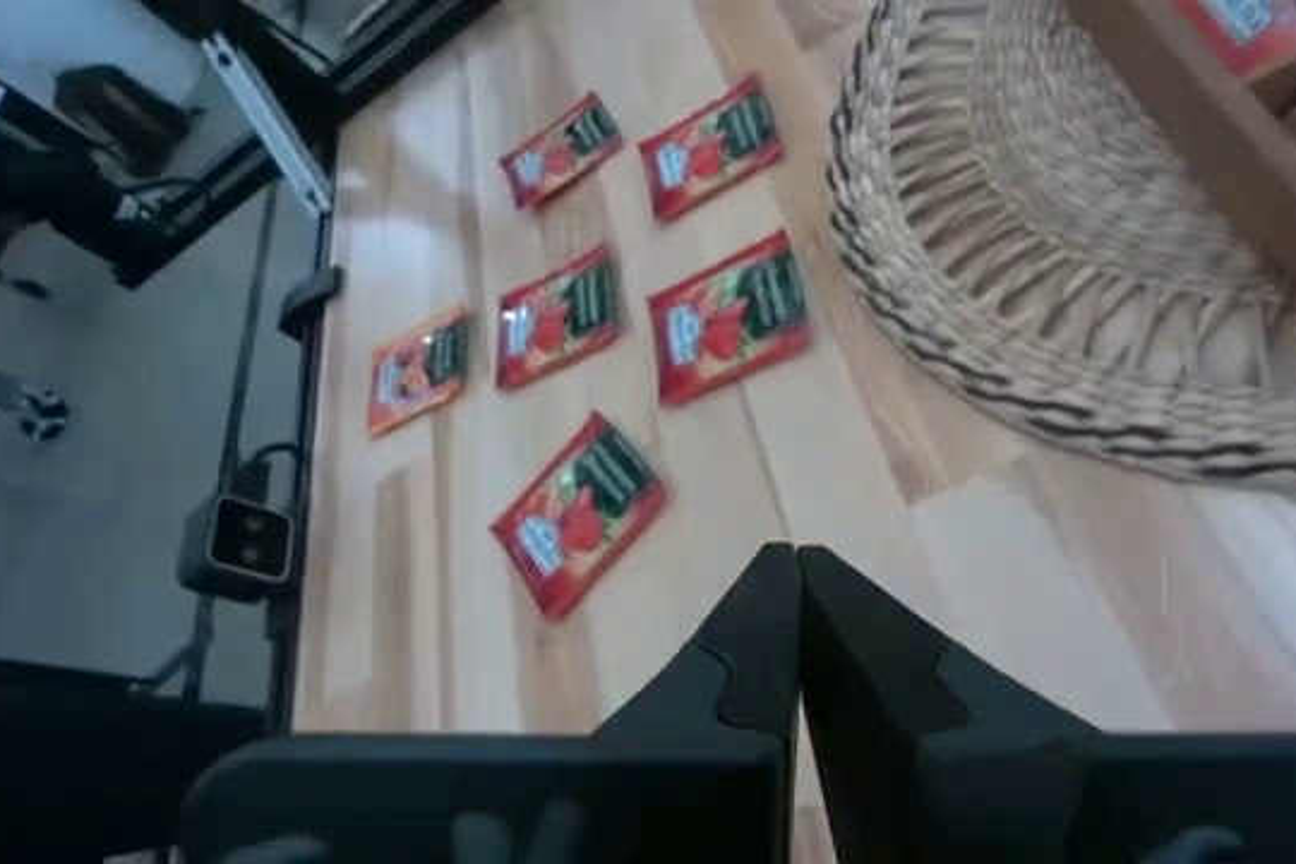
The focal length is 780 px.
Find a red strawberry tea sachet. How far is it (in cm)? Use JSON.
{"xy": [582, 514], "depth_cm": 33.9}
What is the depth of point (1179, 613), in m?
0.22
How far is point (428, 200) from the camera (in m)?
0.54
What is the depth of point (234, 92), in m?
0.60
